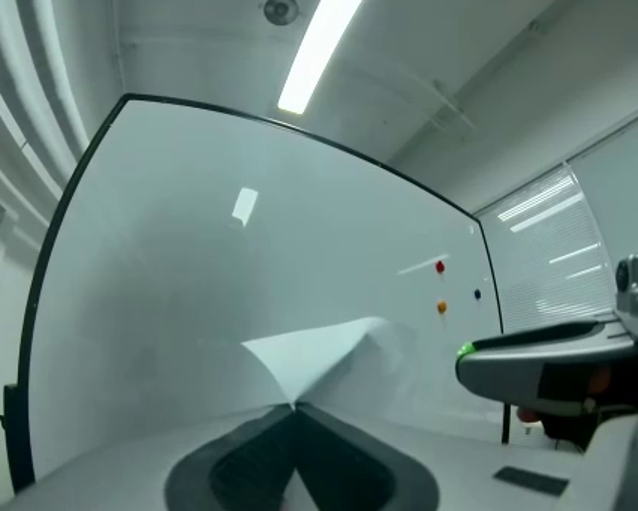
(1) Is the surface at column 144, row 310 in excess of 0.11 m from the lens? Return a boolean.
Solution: true
